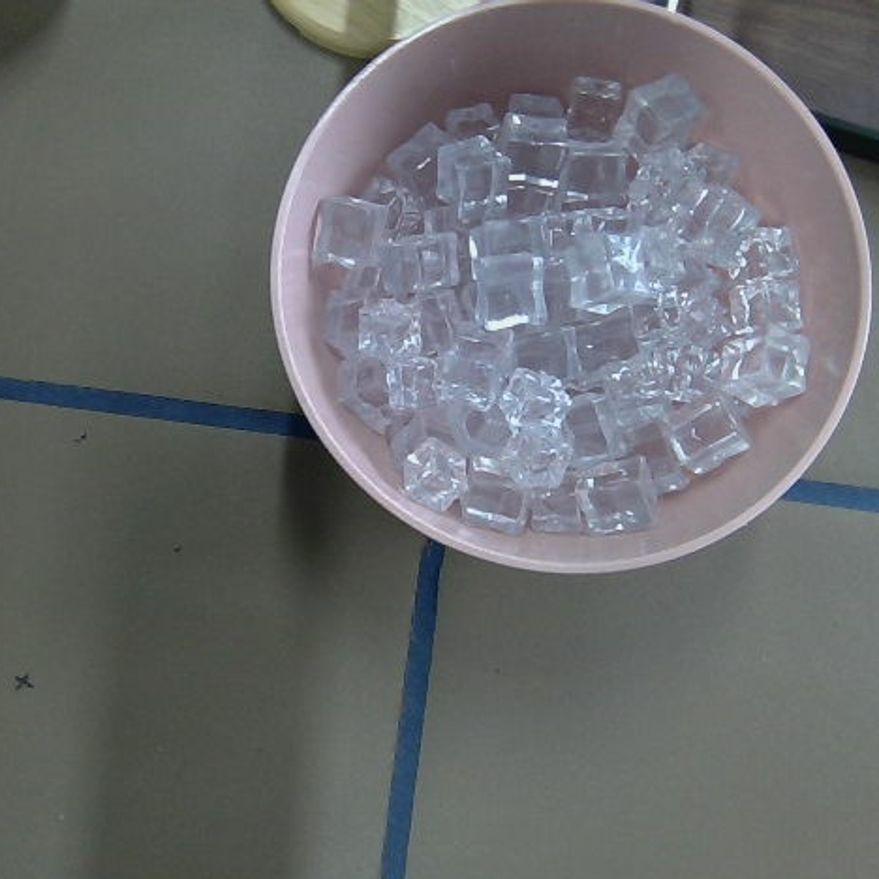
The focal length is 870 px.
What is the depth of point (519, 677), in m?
0.370
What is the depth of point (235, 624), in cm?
37.2
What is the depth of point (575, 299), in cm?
32.2
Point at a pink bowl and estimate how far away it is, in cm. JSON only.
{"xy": [489, 51], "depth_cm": 31.8}
